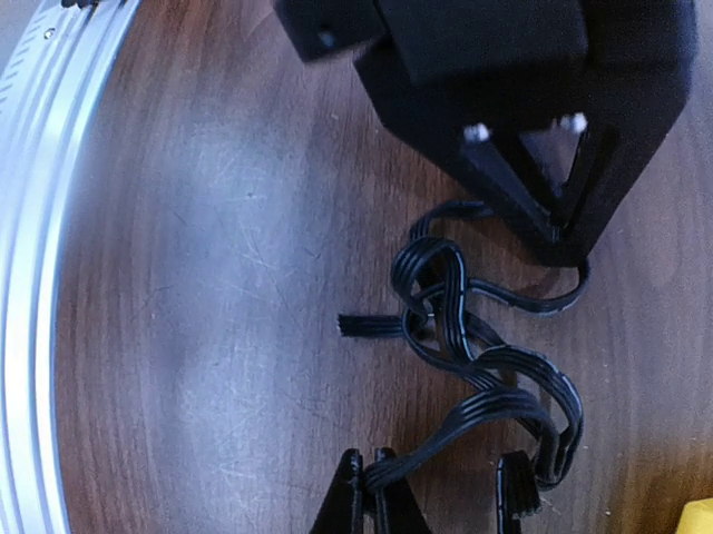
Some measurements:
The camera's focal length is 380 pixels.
What distance separates the point at (451, 342) from the camera in cm?

11.8 cm

the camera and the point at (189, 206) more than 8 cm apart? True or false?

true

What distance is there between the point at (89, 429) and the point at (189, 206) in cm?

10.9 cm

Determine whether the point at (89, 429) is positioned at a distance of less than 30 cm from the camera. True or false?

true

Estimate depth: the point at (72, 209). I need it in cm.

14.3 cm

distance from camera to the point at (337, 276) in cm?

13.1 cm

